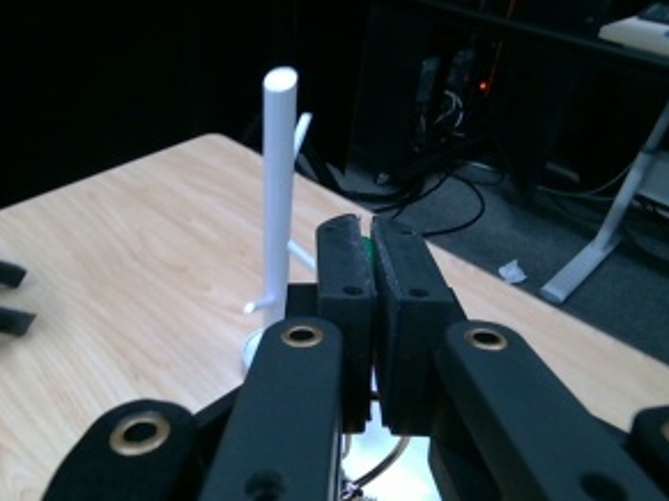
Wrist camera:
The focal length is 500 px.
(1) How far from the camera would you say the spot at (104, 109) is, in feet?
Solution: 3.6 feet
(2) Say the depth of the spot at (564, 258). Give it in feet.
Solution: 5.4 feet
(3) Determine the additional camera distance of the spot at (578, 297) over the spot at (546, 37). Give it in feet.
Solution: 1.7 feet
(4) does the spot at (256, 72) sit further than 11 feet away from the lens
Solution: no
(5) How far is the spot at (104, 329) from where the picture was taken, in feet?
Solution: 1.5 feet
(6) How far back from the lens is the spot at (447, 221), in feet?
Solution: 5.8 feet
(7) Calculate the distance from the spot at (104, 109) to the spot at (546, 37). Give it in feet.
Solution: 3.1 feet
